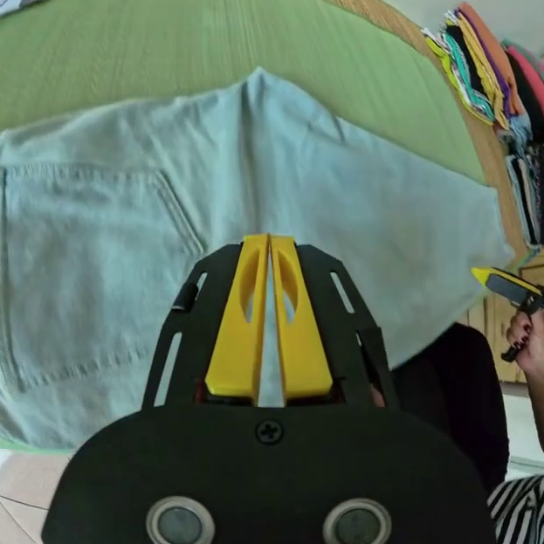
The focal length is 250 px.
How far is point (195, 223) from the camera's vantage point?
162 mm

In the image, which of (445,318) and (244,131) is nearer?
(244,131)

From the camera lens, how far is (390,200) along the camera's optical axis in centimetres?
23.4

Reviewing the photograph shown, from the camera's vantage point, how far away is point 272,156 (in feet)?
0.621

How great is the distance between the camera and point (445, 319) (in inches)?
9.72

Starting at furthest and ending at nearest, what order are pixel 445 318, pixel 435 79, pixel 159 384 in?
pixel 435 79, pixel 445 318, pixel 159 384

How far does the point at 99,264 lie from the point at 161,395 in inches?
4.44

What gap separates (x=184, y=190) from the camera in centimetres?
16.0

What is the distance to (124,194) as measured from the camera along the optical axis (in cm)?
14.2

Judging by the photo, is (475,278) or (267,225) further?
(475,278)

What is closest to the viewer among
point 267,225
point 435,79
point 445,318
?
point 267,225

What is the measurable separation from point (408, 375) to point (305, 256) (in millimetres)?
191

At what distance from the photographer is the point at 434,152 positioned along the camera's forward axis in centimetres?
30.4

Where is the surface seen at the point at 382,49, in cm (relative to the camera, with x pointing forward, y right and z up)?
(29.2, 19.6, 38.2)

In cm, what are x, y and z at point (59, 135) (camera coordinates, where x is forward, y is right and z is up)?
(11.3, -14.6, 8.9)

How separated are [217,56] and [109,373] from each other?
11.26 inches

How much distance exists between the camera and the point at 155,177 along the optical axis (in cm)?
15.1

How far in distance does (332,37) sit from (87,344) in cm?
44.9

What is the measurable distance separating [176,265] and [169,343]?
9.1 cm

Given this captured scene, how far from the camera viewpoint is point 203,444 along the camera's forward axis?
4.8cm

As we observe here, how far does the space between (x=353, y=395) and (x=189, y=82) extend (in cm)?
24.5

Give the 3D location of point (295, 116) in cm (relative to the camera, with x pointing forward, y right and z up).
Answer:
(19.7, 2.2, 14.1)
